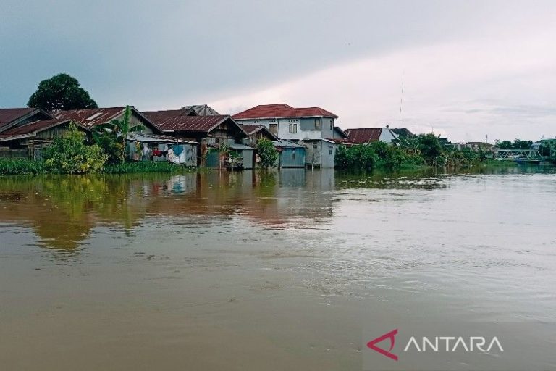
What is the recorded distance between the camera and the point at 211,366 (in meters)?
3.82

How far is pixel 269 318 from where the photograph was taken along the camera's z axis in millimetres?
4824

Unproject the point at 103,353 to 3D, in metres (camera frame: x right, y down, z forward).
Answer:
(-1.29, 1.24, 3.99)

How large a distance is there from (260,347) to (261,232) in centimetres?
541

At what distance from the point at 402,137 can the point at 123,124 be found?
3601 centimetres

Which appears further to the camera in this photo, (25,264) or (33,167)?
(33,167)

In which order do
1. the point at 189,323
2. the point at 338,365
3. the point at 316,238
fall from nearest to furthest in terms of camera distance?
1. the point at 338,365
2. the point at 189,323
3. the point at 316,238

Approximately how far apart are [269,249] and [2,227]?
5231 millimetres

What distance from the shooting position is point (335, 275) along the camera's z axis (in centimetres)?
638

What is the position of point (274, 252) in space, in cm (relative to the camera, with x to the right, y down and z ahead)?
(-6, 96, 772)

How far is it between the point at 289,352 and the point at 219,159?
3417 cm

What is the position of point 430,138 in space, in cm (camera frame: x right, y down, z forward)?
(1608, -500, 5709)

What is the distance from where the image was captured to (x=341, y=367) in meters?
3.81

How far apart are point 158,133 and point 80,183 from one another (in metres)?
17.6

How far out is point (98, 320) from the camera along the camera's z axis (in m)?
4.68

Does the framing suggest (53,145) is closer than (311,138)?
Yes

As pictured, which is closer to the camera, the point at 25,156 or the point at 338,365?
the point at 338,365

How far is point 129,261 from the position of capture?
7008mm

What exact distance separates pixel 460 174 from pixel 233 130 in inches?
665

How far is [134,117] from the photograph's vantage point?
36.1 m

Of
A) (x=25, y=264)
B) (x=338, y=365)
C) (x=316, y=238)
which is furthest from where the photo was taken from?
(x=316, y=238)

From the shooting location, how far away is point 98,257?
7.26 m

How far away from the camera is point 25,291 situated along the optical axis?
5559mm
